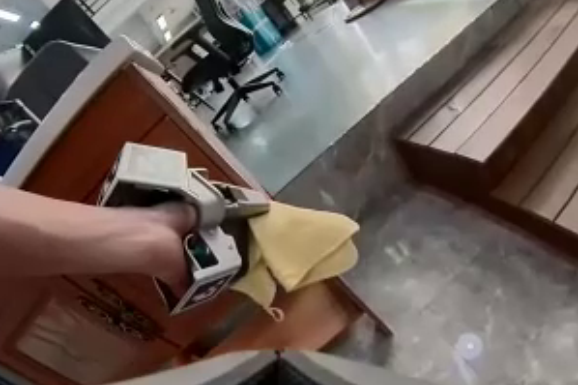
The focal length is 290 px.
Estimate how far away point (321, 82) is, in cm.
135.9
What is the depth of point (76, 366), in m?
0.430
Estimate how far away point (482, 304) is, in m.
0.557
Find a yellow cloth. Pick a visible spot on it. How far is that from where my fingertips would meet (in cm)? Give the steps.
Where the fingertips would meet: at (262, 344), depth ≈ 10.7 cm
Yellow cloth: at (300, 246), depth ≈ 36.9 cm
Forward = object depth - fingertip depth = 36.9 - 10.7 = 26.2 cm
Right of the fingertips ≈ 3.2 cm
Down from the fingertips ≈ -0.2 cm
Total distance = √(forward² + right² + down²) = √(26.2² + 3.2² + (-0.2)²) = 26.4 cm
